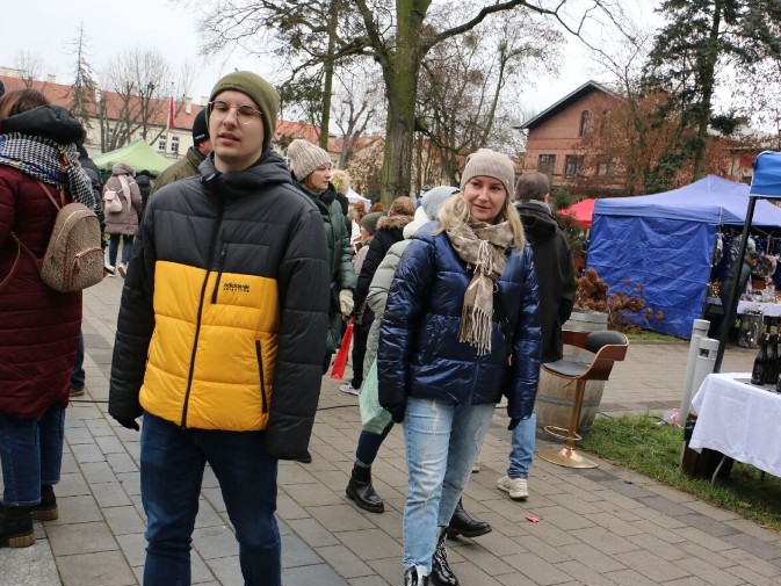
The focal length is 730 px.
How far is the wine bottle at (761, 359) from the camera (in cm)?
522.3
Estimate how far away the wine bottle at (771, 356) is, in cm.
523.0
